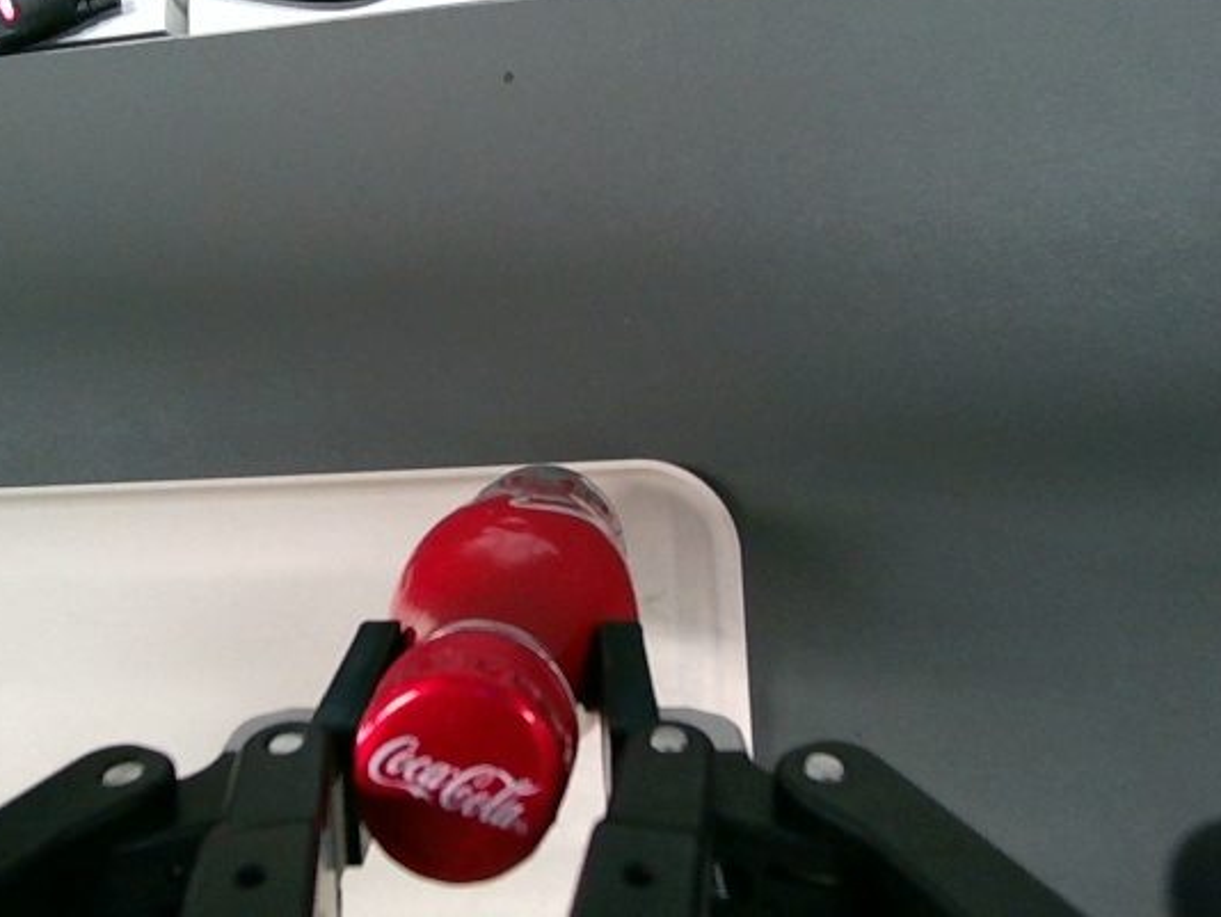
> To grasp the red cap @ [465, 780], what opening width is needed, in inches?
1.0 in
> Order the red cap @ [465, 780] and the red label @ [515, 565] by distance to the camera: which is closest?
the red cap
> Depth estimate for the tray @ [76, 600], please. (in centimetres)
35.9 cm
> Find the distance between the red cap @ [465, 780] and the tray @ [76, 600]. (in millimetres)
314 mm
